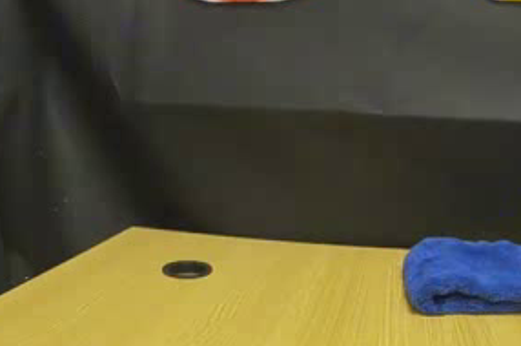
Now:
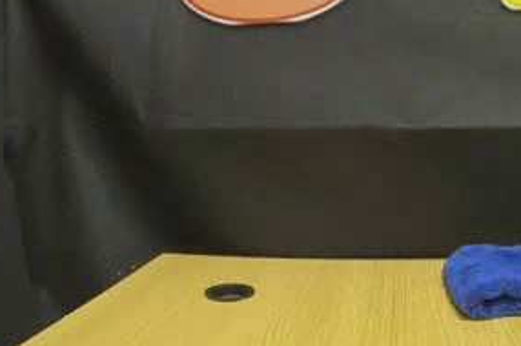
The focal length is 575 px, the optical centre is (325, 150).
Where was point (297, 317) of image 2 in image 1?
[249, 299]
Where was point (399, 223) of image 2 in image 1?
[366, 210]
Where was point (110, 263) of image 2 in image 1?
[82, 233]
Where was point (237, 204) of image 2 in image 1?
[207, 183]
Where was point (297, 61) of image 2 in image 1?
[275, 40]
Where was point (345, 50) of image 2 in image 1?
[323, 32]
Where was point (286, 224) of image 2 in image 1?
[254, 205]
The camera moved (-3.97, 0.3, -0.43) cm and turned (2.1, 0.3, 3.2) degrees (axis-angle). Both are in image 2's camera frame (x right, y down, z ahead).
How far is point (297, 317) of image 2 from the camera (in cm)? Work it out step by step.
In image 1: (249, 299)
Lens distortion: too large to triangulate
Estimated depth ≈ 50.6 cm
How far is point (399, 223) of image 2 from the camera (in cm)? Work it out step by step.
In image 1: (366, 210)
Lens distortion: too large to triangulate
Estimated depth ≈ 69.9 cm
